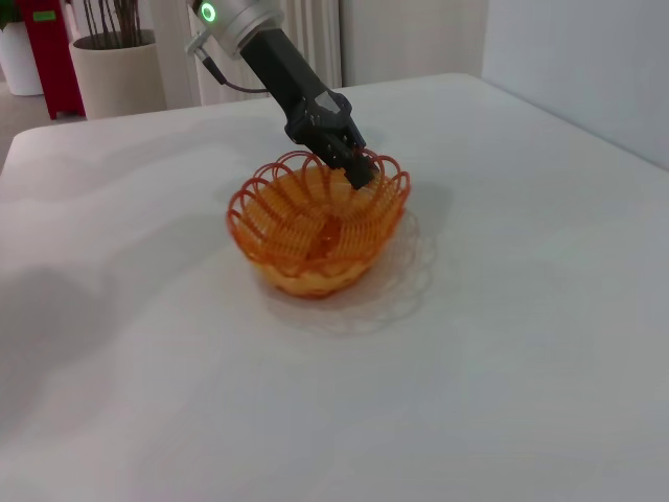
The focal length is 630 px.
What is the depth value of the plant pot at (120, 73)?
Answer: The distance from the camera to the plant pot at (120, 73) is 206.2 cm.
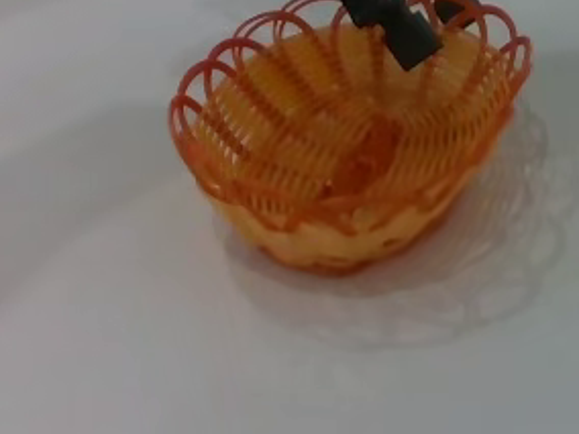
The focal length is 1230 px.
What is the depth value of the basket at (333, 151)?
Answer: The distance from the camera to the basket at (333, 151) is 48.4 cm.
